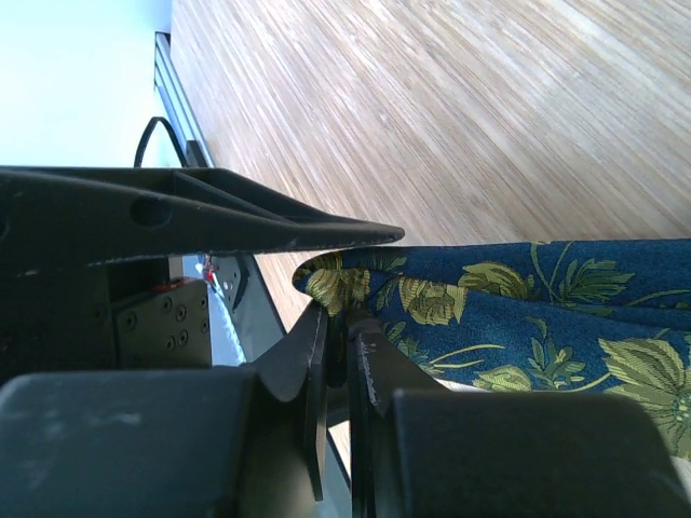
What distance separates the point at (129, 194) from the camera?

0.100 m

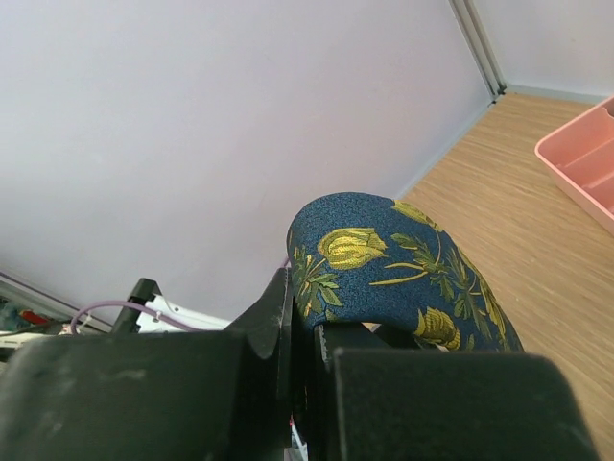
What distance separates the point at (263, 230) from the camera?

0.856 m

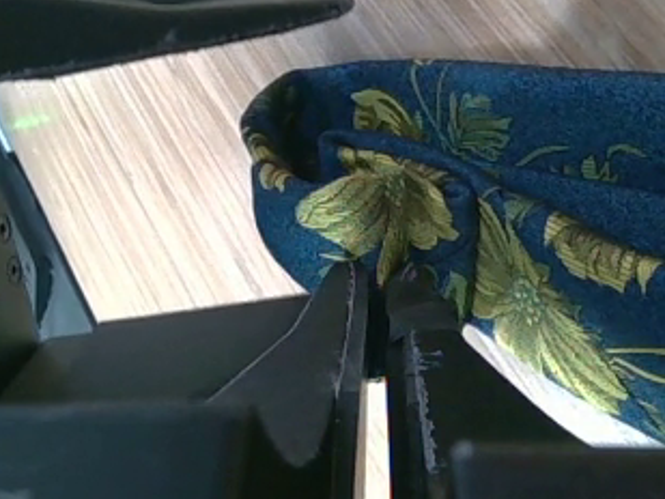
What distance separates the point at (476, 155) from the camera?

0.145 m

